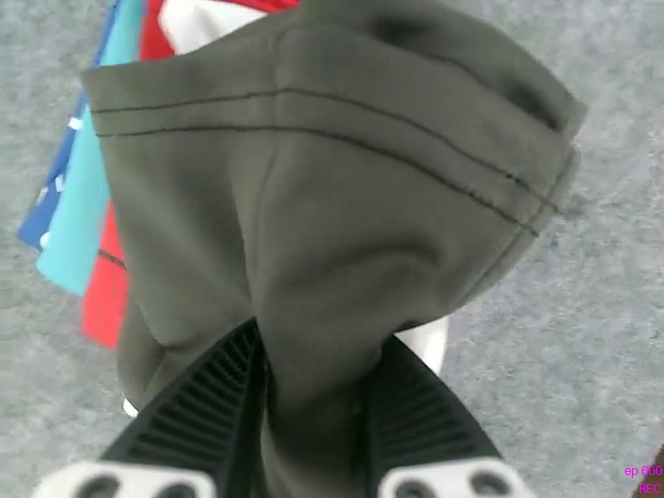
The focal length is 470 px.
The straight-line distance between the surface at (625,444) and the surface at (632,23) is 20.2 centimeters.
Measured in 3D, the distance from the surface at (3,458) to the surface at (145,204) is 24.9 centimeters.
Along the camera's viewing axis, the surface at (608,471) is 23.5 centimeters out.
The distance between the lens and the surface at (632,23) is 21.1 centimeters.
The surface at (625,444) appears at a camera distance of 23.5 centimeters.
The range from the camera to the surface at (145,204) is 13.0 centimeters.
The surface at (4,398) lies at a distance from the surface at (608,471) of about 33.1 centimeters.
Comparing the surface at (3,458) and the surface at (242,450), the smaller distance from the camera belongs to the surface at (242,450).
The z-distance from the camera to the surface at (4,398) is 26.8 centimeters.
